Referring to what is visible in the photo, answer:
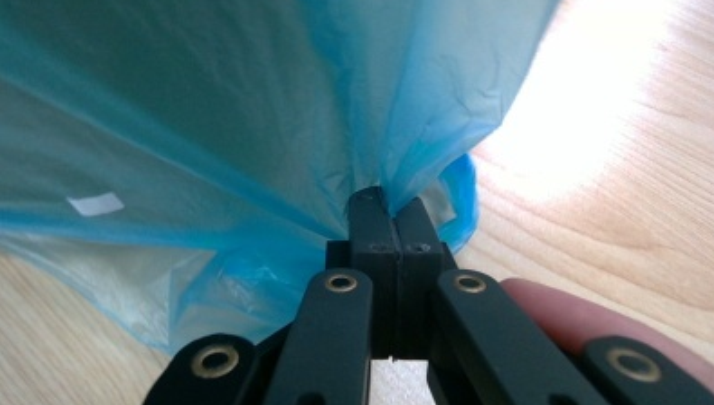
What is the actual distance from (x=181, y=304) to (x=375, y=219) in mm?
51

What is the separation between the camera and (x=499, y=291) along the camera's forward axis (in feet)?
0.227

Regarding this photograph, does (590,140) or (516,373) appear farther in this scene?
(590,140)

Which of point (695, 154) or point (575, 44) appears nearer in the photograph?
point (695, 154)

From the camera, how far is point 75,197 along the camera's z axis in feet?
0.363

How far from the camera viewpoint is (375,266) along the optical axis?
0.260 feet

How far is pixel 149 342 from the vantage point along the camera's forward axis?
0.107m

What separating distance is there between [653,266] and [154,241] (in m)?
0.177

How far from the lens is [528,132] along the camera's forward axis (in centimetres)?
18.1

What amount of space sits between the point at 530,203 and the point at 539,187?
1.0 centimetres

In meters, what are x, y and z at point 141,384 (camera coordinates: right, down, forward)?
(-0.056, 0.048, 0.102)

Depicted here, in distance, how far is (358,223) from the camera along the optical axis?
92 mm

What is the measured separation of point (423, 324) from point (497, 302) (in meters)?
0.019

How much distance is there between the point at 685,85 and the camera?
0.230 metres

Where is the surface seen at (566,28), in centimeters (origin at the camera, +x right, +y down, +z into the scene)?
(12.8, -10.7, 24.0)

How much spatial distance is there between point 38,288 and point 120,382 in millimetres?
37

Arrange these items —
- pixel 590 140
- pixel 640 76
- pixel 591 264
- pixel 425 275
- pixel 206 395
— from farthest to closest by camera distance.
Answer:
pixel 640 76
pixel 590 140
pixel 591 264
pixel 425 275
pixel 206 395

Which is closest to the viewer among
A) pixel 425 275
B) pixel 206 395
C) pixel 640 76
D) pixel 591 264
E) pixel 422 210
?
pixel 206 395

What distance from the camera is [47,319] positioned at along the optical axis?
0.105 m

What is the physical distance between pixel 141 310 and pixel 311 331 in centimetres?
5.7

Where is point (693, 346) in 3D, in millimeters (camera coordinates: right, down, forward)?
(116, 50, 138)

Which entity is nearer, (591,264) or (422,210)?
(422,210)

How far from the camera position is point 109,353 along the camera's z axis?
104 millimetres
